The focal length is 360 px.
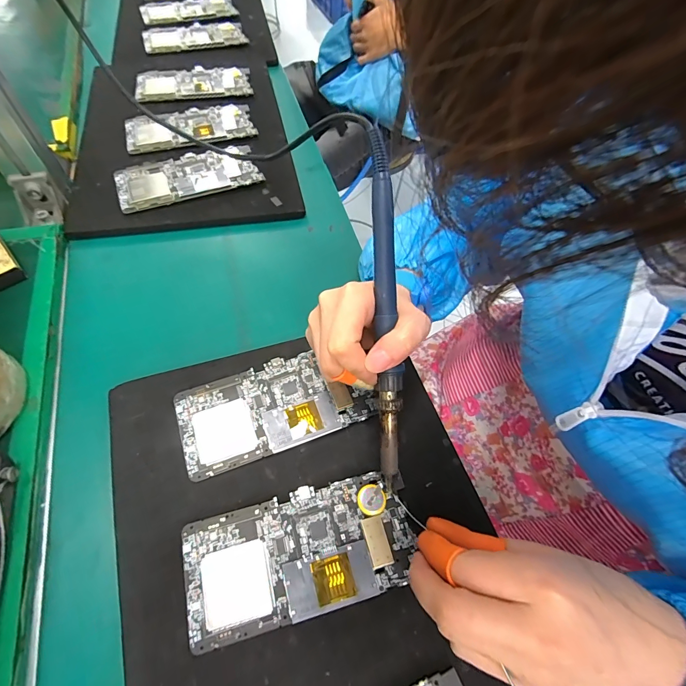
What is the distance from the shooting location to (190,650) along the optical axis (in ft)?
0.661

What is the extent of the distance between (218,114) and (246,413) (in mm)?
399

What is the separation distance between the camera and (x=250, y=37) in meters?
0.574

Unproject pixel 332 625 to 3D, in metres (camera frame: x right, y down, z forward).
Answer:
(-0.007, 0.175, 0.215)

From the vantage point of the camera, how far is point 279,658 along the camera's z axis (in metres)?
0.205

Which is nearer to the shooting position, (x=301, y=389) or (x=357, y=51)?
(x=301, y=389)

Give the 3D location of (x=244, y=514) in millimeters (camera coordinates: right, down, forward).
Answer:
(-68, 119, 240)

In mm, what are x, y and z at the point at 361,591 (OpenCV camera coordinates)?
(12, 158, 221)

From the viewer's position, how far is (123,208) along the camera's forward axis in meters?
0.370

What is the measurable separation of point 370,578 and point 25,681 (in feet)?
0.686

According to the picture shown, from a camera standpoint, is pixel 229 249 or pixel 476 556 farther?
pixel 229 249

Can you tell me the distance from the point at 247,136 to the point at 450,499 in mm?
459

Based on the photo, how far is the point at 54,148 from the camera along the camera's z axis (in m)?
0.403

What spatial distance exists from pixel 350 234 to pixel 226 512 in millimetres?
307

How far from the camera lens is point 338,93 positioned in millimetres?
809

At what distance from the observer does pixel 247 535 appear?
9.18 inches

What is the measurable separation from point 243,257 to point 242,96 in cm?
26.2

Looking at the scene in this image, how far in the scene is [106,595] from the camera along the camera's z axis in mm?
220

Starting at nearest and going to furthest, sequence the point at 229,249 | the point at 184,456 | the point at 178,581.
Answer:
1. the point at 178,581
2. the point at 184,456
3. the point at 229,249

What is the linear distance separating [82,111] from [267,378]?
457 millimetres

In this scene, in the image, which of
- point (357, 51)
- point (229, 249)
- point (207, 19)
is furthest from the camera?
point (357, 51)

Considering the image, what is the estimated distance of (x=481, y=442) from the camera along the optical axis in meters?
0.400
